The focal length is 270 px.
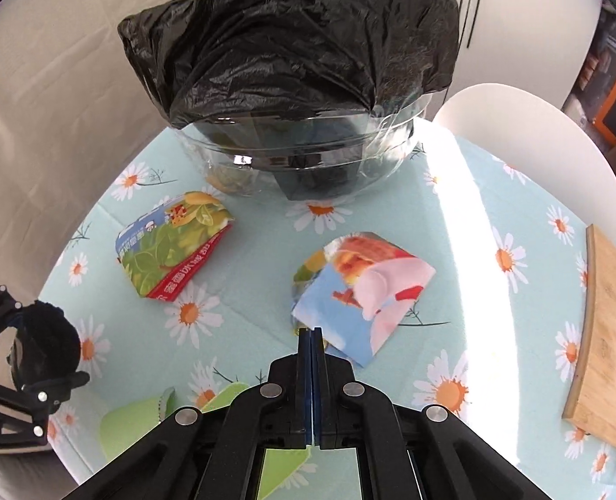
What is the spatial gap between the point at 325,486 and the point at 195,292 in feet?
0.614

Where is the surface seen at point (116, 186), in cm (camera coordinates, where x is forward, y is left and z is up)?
(28.3, 24.8, 8.8)

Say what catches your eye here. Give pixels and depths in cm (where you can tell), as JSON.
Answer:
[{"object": "bamboo board", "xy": [611, 351]}, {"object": "crumpled printed wrapper", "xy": [365, 294], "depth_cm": 17.5}, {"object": "round clear plastic bin", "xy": [304, 153]}, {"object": "crinkled black plastic bag", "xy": [295, 52], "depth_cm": 8.0}]

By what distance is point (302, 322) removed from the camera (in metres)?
0.172

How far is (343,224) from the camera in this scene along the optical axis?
0.761ft

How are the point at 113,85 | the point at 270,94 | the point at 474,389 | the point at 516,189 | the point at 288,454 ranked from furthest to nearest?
the point at 113,85, the point at 516,189, the point at 474,389, the point at 288,454, the point at 270,94

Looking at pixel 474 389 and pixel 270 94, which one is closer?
pixel 270 94

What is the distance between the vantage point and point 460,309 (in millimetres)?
192

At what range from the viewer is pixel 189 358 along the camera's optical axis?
18.7cm

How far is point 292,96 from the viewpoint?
3.70 inches

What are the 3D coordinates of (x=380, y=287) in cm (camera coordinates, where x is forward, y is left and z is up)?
(17.7, -4.9, -2.5)

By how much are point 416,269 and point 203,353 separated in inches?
6.79

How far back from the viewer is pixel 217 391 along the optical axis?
175mm

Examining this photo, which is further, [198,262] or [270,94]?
[198,262]

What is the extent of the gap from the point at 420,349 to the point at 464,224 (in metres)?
0.127

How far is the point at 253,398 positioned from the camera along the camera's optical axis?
0.226 ft

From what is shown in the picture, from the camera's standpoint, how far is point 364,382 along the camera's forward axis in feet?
0.570

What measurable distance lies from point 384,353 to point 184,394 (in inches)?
6.22
